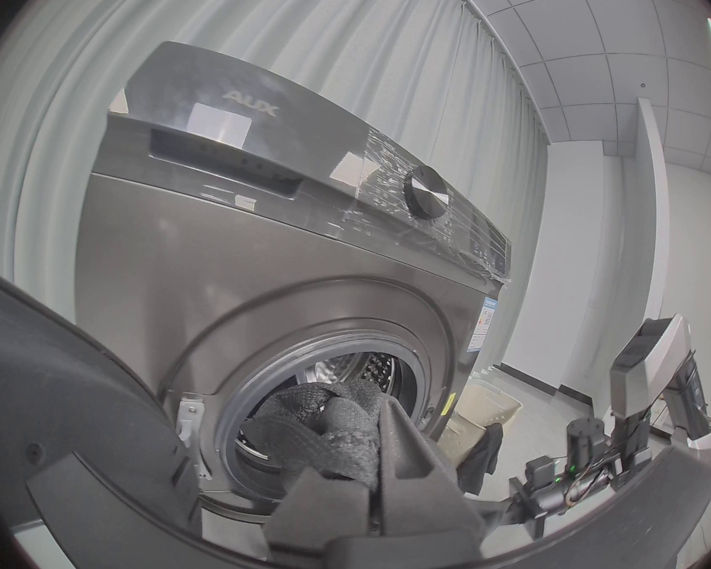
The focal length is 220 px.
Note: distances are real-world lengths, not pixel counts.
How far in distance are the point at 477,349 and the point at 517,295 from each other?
6.604ft

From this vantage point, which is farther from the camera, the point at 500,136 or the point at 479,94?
the point at 500,136

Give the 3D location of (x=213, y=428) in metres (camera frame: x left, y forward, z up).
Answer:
(0.150, 0.179, -0.150)

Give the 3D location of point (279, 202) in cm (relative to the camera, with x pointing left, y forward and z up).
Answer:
(6.0, 16.1, 6.4)

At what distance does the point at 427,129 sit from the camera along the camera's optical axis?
86.3cm

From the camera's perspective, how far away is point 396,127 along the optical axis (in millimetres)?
785

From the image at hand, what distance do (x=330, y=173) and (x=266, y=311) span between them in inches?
5.16

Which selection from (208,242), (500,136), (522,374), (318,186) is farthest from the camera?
(522,374)

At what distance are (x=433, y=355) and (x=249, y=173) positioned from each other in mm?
341

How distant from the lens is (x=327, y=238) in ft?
0.61

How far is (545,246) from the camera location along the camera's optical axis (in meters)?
1.88

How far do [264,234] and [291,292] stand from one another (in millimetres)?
57

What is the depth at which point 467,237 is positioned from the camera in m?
0.28

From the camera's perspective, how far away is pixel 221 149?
125mm

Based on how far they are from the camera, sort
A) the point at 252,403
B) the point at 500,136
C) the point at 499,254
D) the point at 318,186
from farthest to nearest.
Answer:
the point at 500,136 > the point at 499,254 > the point at 252,403 > the point at 318,186

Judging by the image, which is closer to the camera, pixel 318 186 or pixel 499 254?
pixel 318 186

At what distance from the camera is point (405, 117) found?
796 mm

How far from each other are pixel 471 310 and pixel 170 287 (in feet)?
1.31

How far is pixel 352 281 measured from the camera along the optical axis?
221 mm

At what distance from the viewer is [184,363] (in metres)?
0.16

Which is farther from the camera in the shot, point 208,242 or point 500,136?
point 500,136

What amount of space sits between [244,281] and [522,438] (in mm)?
1609

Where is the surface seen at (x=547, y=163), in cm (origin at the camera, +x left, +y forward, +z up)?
(-236.6, 187.1, 151.0)
